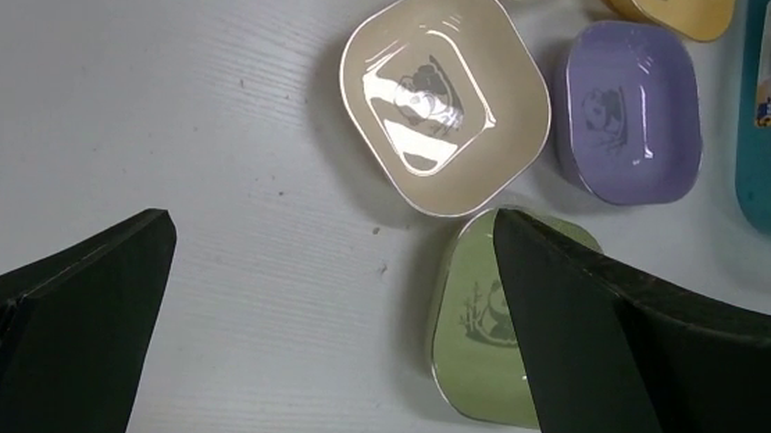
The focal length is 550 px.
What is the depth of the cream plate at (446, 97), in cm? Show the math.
True size ≈ 13.2 cm
Opposite edges: (370, 146), (527, 51)
Size in pixels = √((527 - 370)² + (146 - 51)²) = 184 px
Depth = focal length × true size / size in pixels = 550 × 13.2 / 184 = 39.5 cm
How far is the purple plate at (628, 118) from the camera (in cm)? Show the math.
True size ≈ 14.4 cm
Opposite edges: (622, 22), (633, 204)
Size in pixels = √((633 - 622)² + (204 - 22)²) = 182 px
Depth = focal length × true size / size in pixels = 550 × 14.4 / 182 = 43.5 cm
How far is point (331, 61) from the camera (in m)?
0.359
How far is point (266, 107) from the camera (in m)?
0.340
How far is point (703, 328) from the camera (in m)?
0.067
